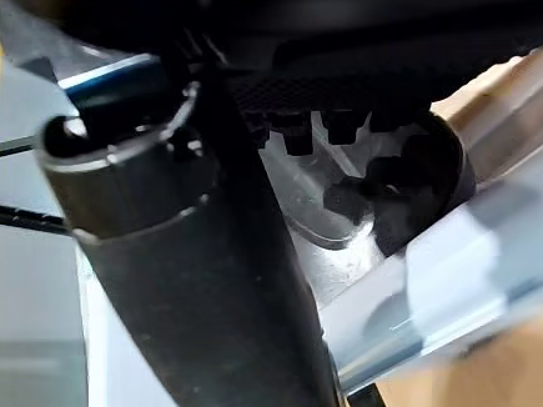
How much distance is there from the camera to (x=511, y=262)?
95 millimetres

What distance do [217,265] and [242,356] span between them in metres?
0.021

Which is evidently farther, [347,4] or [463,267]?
[463,267]

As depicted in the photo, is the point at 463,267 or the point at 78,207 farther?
the point at 463,267

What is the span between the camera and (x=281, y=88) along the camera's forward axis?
6.9 cm

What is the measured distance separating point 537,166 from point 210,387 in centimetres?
9.6

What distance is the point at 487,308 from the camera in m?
0.107

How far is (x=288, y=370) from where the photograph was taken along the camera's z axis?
71 millimetres

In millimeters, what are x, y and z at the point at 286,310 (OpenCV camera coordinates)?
(3, 19, 67)

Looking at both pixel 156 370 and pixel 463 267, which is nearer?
pixel 156 370

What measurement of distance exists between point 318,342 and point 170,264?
0.036 m

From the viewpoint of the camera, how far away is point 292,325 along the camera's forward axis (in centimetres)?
6.8

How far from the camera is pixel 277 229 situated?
2.61 inches

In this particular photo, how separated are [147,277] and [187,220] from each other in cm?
1.2

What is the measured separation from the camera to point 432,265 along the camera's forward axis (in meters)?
0.113

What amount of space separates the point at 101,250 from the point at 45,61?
0.026m

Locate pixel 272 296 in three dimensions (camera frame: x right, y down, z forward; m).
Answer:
(0.000, 0.016, 0.065)

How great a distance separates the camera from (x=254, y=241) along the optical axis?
0.202 feet

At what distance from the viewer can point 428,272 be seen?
0.377 feet

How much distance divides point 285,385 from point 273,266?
27 millimetres

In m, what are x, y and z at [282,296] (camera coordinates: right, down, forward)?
(0.002, 0.017, 0.066)
